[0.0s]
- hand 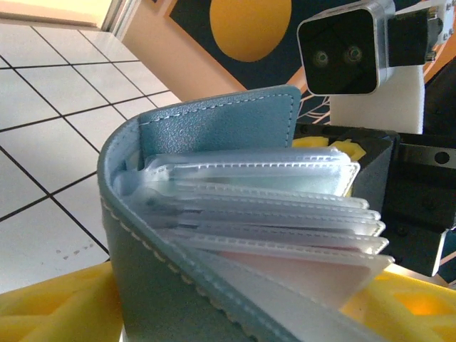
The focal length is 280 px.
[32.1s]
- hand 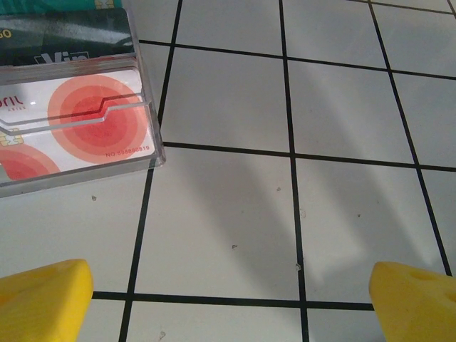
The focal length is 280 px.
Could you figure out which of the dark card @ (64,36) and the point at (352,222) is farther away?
The point at (352,222) is the more distant one.
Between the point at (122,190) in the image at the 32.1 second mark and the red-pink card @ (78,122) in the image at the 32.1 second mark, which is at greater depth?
The more distant is the point at (122,190) in the image at the 32.1 second mark.
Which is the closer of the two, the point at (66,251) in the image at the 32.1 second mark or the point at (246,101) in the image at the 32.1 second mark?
The point at (66,251) in the image at the 32.1 second mark is the nearer one.
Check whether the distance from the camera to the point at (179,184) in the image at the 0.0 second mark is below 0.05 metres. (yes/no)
No
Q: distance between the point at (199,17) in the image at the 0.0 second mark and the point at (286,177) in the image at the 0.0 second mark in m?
Approximately 0.654 metres.
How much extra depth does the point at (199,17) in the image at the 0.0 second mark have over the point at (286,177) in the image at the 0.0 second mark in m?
My estimate is 0.546 metres.
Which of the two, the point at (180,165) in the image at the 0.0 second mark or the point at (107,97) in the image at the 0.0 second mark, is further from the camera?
The point at (107,97) in the image at the 0.0 second mark is further.
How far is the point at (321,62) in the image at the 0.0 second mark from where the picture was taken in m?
About 0.151 metres from the camera.
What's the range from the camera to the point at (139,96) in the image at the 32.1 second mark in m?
That's 0.162 metres.
